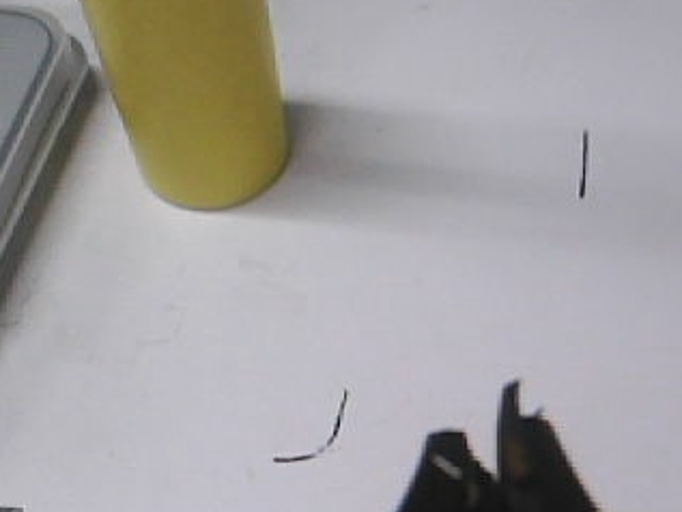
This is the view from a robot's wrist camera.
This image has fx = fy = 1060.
Input: delta depth the point at (416, 183) vs the point at (482, 442) in cm?
Output: 34.4 cm behind.
Input: How far into the scene is the point at (448, 340), counting from the camera in cm?
Output: Roughly 40.7 cm.
Input: Estimate the camera's range to the point at (470, 203). Give it in cm.
Output: 44.4 cm from the camera.
Input: How far off is the point at (211, 500) from whoever took this picture in cm?
Output: 37.7 cm or so.
Input: The point at (285, 31) and the point at (39, 310): which is further from the camera?
Output: Looks like the point at (285, 31).
Input: Please give distance of the point at (211, 500) from the point at (482, 442). Give it in cm.
Output: It comes to 28.4 cm.
Input: The point at (416, 183) to the point at (285, 31), how far in cm?
Output: Looks like 11.0 cm.
